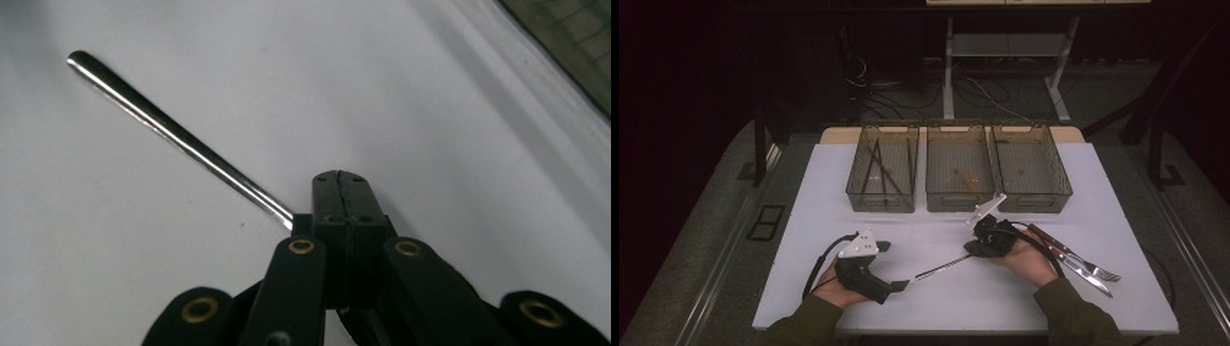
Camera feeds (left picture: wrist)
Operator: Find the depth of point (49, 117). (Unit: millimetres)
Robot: 130 millimetres
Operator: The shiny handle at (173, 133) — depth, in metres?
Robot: 0.124 metres
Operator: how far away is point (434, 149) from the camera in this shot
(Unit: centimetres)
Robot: 11.4 centimetres
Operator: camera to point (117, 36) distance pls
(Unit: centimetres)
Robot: 13.8 centimetres
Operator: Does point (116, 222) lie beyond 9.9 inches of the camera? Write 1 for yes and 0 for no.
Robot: 0
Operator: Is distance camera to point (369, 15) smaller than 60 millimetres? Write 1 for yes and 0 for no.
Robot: 0
